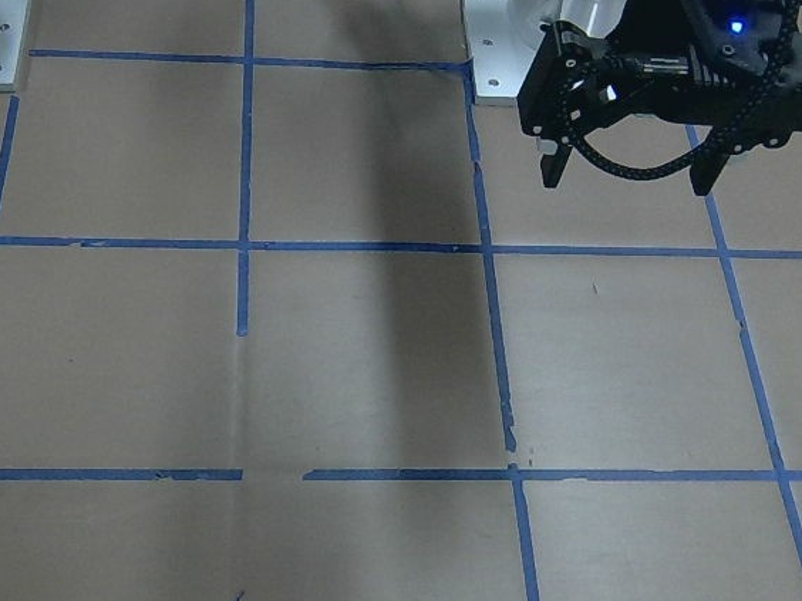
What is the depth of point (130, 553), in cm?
81.1
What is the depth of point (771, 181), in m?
1.038
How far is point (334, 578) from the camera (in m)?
0.812
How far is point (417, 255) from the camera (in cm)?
97.4
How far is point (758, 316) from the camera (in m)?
0.952
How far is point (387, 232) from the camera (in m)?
0.986
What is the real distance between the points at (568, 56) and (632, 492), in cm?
47.6
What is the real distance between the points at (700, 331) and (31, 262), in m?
0.642
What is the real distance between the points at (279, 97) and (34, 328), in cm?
36.9
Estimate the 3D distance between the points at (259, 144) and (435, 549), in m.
0.456
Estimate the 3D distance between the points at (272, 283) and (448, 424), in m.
0.216
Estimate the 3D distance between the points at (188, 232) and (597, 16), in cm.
49.3
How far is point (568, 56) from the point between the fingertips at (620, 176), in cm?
11.8
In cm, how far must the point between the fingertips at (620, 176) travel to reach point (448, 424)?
34.1
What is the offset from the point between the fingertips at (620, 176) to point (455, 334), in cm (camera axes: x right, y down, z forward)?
-5.4, 9.8, 33.4
